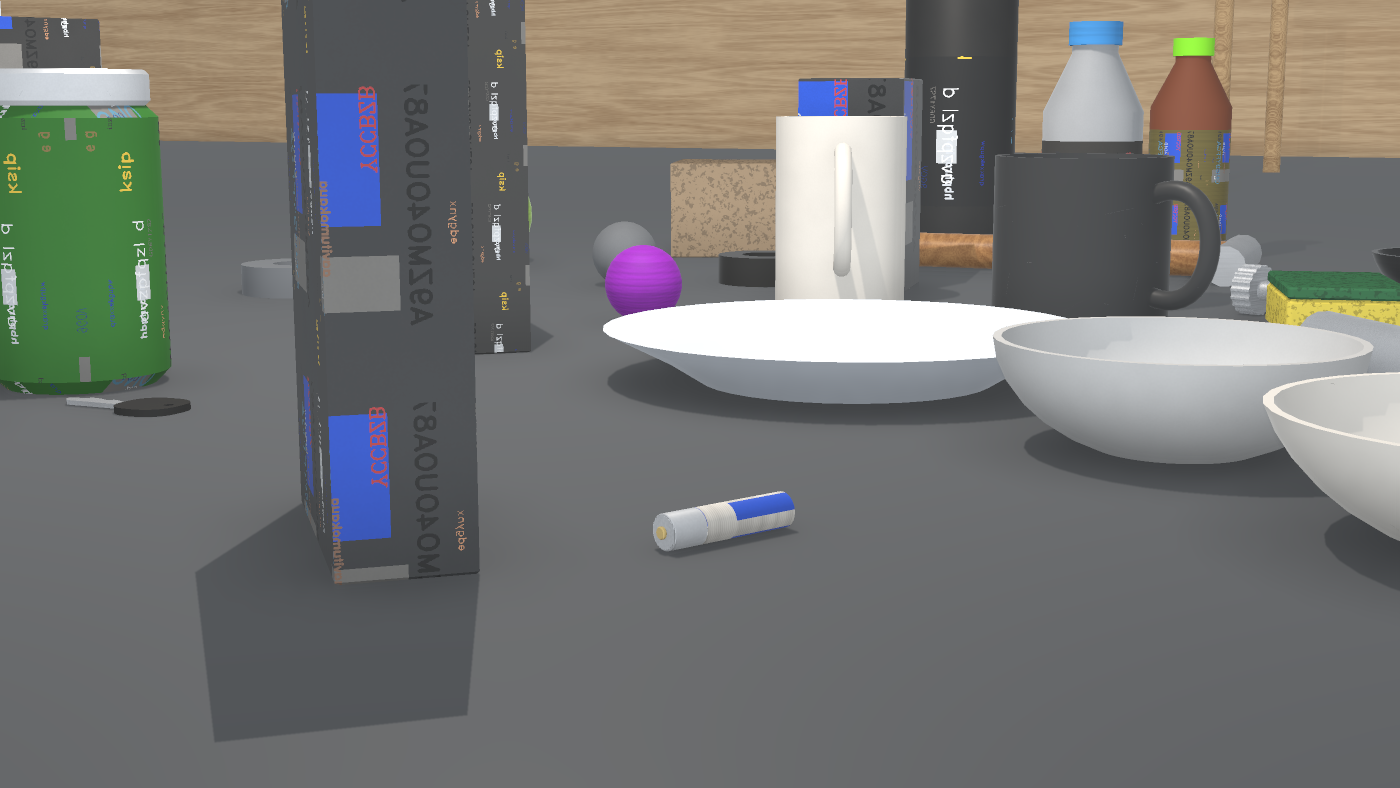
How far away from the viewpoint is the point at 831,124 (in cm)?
100.2

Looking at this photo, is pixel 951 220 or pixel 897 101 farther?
pixel 951 220

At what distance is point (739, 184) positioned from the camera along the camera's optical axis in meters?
1.355

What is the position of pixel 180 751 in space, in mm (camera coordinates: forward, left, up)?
(330, 99, -68)

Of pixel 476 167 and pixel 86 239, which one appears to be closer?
pixel 86 239

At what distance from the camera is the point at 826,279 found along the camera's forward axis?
101.7 cm

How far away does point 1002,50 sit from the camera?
4.404 feet

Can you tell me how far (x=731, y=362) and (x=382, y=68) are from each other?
0.279 m

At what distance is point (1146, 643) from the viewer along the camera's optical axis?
0.395 meters

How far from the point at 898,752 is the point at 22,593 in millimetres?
234

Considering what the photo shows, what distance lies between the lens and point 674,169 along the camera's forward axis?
4.453ft

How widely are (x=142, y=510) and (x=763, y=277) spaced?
667mm

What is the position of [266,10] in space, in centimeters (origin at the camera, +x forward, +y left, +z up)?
(518.7, 129.4, 114.5)

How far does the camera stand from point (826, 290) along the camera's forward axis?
3.341 feet

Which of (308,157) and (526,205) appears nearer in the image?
(308,157)

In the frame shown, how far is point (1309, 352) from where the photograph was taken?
0.634 m

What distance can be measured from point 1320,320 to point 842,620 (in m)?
0.451
